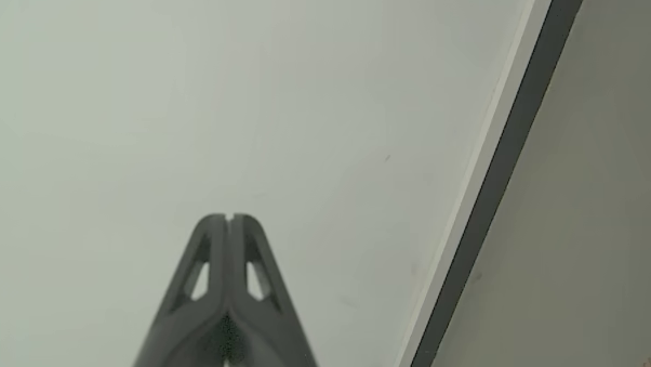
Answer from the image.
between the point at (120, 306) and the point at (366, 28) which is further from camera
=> point at (120, 306)
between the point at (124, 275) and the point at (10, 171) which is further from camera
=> point at (124, 275)
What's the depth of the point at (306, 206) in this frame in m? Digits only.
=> 0.803
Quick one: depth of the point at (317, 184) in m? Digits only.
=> 0.789
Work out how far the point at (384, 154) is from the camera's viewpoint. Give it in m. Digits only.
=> 0.787
